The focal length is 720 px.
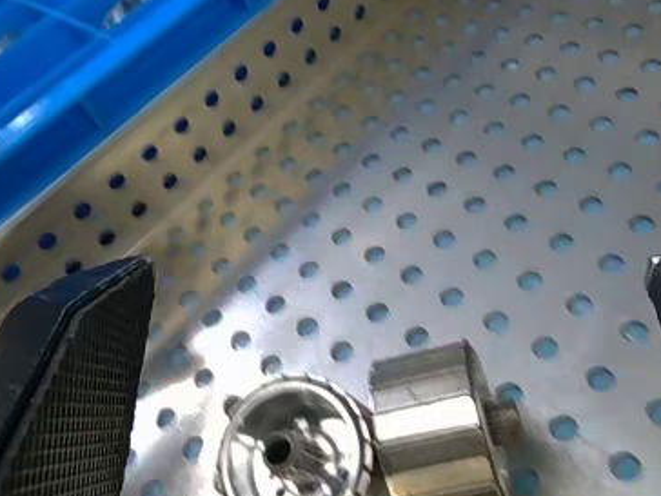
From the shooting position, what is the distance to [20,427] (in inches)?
2.43

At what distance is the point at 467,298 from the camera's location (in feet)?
0.624

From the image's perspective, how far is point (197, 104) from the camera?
24.9 centimetres

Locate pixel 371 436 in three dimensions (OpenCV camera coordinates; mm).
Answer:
(9, 40, 151)

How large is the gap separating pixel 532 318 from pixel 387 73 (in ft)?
0.409

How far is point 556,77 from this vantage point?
0.232 metres

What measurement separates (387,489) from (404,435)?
0.071 ft

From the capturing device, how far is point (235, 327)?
213mm

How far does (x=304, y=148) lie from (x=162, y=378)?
0.096 meters

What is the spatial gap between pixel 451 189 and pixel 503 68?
5.9cm

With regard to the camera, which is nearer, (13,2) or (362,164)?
(362,164)

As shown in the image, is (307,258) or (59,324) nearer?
(59,324)

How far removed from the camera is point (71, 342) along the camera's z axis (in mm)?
71

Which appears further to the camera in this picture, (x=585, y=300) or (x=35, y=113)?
(x=35, y=113)

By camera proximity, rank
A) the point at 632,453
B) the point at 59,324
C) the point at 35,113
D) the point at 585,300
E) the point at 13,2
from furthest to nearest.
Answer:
the point at 13,2
the point at 35,113
the point at 585,300
the point at 632,453
the point at 59,324

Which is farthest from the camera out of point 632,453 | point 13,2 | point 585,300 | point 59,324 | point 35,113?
point 13,2

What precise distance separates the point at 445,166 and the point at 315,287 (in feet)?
0.188

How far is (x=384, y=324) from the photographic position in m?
0.195

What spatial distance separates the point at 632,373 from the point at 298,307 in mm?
91

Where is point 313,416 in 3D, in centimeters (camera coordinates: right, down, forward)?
(-0.4, 3.7, 15.8)

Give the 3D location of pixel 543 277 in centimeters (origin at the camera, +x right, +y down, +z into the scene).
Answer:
(5.6, 0.8, 18.6)

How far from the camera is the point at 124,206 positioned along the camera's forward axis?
24.5cm

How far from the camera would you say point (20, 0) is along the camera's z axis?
1.124 feet
